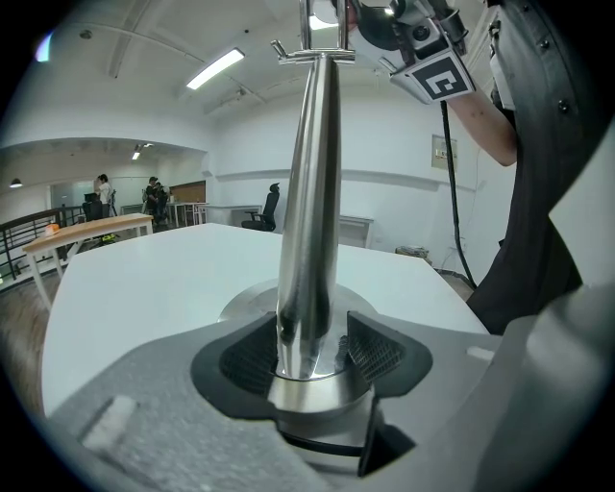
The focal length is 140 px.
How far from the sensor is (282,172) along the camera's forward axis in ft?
8.735

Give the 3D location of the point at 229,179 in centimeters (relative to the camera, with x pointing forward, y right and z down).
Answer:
(317.9, -199.2, -156.2)

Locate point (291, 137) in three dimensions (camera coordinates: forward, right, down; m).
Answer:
(2.349, -0.326, -1.938)

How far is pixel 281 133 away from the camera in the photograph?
2387 millimetres

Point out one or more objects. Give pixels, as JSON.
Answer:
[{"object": "chrome stem", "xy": [309, 212]}]

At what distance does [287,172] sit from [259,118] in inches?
56.81

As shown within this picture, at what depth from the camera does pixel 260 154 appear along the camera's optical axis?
265.3 centimetres

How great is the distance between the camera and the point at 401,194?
2.017 m

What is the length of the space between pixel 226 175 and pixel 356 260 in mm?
3930

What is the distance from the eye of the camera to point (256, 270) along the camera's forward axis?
0.875 feet

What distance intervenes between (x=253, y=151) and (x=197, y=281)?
335.0 centimetres

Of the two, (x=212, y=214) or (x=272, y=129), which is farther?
(x=212, y=214)

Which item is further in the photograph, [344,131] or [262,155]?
[262,155]

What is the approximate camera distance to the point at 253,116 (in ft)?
8.120

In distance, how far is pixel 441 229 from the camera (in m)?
1.881

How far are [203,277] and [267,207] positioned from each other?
8.128ft

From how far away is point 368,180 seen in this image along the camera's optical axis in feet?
7.047

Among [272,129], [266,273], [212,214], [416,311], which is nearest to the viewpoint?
[416,311]
